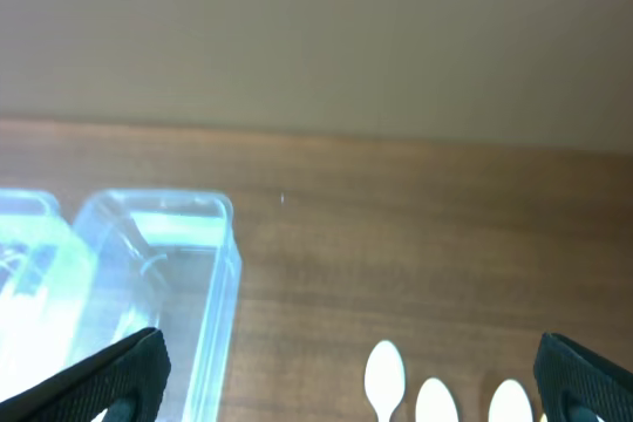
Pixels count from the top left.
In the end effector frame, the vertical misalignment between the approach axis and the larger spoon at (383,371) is twenty-two centimetres down.
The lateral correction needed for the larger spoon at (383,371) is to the right.
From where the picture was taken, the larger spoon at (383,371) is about thirty-six centimetres away.
